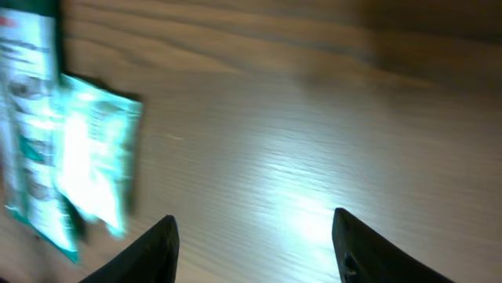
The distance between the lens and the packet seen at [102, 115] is 20.2cm.
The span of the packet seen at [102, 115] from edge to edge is 7.0cm.
